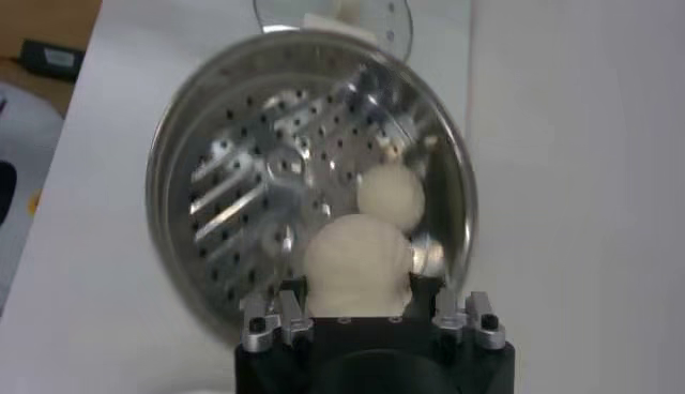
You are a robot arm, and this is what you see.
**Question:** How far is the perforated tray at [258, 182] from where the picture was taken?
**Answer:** About 13.7 in.

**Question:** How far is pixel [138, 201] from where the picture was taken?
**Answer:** About 17.3 in.

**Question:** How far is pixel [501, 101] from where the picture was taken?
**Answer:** About 23.6 in.

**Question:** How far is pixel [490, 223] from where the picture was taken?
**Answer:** About 22.7 in.

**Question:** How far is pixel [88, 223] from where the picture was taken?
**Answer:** About 16.4 in.

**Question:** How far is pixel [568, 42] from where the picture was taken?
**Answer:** About 19.5 in.

